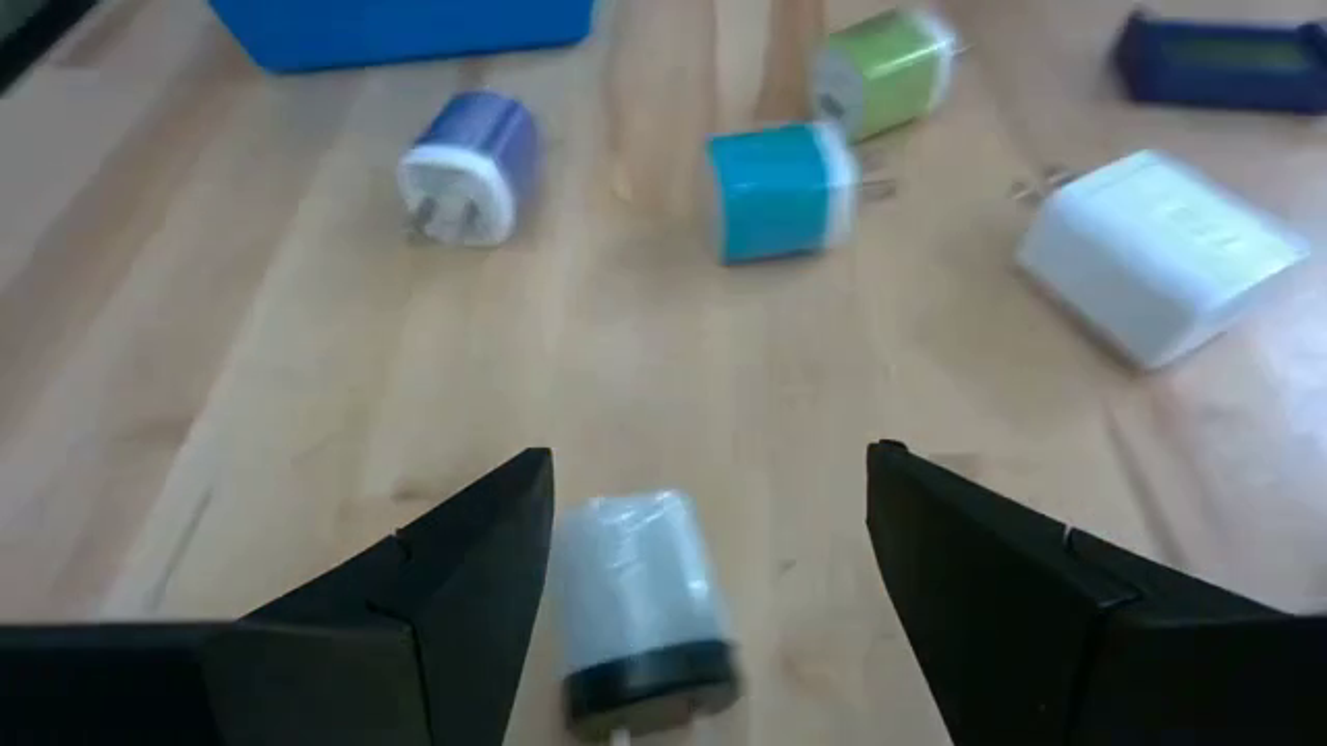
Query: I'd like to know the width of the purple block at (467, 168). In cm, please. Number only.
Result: 3.8
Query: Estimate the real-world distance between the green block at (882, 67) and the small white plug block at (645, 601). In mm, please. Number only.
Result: 172
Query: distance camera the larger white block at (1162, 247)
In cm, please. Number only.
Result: 15.3
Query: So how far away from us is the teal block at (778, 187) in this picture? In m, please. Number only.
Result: 0.172
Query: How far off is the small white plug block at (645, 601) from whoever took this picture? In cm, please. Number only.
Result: 11.1
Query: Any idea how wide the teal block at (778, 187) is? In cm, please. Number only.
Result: 3.7
